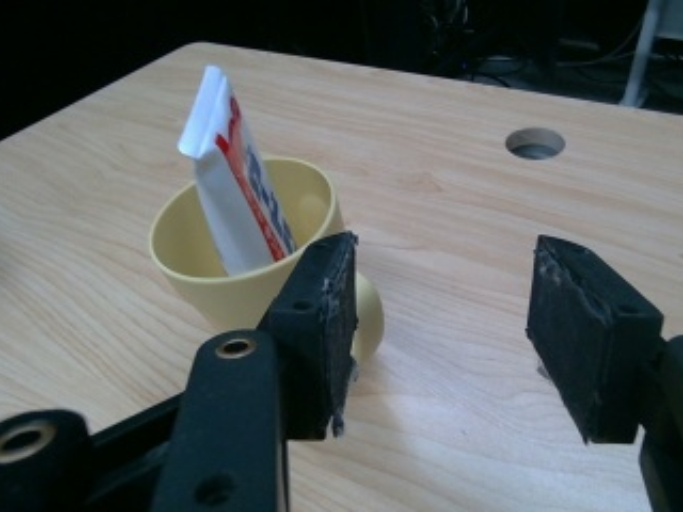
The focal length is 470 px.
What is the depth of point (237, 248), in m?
0.173
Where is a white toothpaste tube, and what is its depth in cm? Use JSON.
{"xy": [242, 208], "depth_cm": 16.4}
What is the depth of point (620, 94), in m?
1.593
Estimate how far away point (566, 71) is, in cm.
175.8
